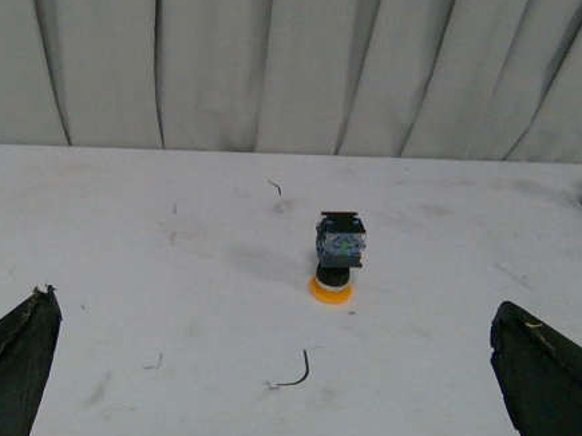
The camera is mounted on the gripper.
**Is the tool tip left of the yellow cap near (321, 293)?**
Yep.

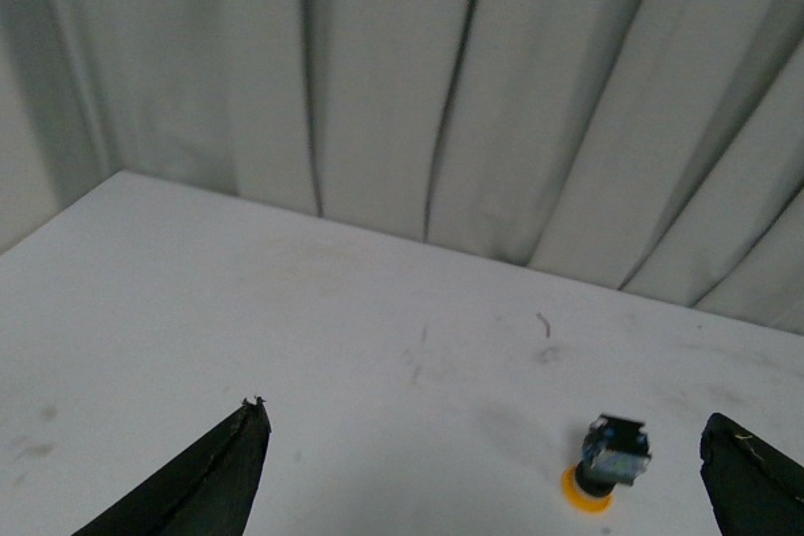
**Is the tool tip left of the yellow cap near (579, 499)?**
Yep.

